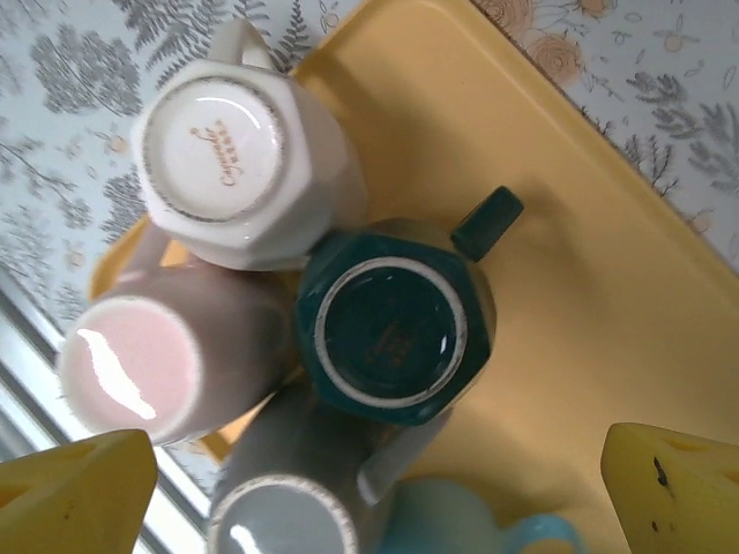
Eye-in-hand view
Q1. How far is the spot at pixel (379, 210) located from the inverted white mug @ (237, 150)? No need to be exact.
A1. 117 millimetres

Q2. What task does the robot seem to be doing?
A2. It seems to be handling mugs that are placed upside down on a tray.

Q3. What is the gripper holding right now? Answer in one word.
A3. Nothing

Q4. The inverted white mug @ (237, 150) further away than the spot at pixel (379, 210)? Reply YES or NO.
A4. NO

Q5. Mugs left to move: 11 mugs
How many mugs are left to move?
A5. 11 mugs

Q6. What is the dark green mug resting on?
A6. The dark green mug is on the yellow tray.

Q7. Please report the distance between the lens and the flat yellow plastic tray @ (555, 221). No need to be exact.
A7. 243 millimetres

